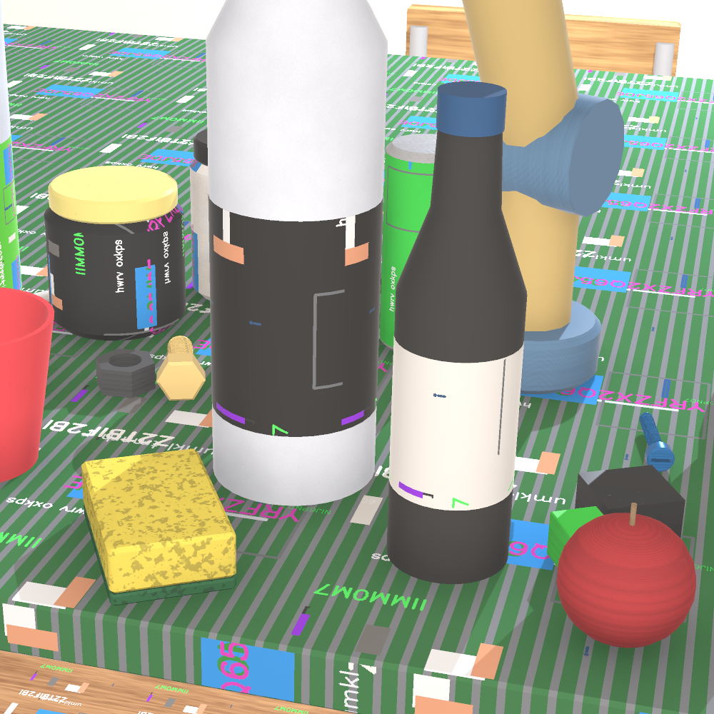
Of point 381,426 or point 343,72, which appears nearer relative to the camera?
point 343,72

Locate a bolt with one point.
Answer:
(180, 371)

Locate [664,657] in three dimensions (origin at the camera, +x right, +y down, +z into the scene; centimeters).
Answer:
(13.6, 13.3, 66.7)

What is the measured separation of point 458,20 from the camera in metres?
2.347

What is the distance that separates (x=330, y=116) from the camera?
0.705m

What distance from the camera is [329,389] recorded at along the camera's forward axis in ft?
2.498

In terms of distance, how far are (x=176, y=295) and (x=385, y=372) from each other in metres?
0.151

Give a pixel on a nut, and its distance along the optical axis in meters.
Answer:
(125, 373), 0.892 meters

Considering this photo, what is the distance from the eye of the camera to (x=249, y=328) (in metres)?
0.750

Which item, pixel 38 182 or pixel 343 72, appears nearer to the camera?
pixel 343 72

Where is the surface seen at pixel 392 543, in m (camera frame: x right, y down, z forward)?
(0.017, 0.090, 0.730)

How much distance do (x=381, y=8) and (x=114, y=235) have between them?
3179 millimetres

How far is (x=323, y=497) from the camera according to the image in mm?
786

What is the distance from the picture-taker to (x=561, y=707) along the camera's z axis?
0.643m

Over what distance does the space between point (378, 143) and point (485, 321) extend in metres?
0.121

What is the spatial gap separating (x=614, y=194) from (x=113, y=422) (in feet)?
1.914

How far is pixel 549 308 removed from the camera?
91.2 centimetres

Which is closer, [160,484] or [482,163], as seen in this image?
[482,163]

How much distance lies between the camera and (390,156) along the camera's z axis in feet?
3.023
